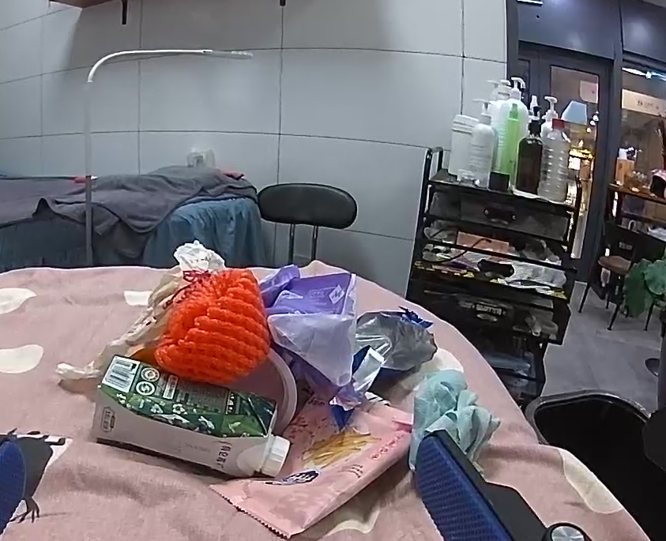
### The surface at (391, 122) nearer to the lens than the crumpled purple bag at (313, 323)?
no

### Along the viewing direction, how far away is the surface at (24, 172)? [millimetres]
1960

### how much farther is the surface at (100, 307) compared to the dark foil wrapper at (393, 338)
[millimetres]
95

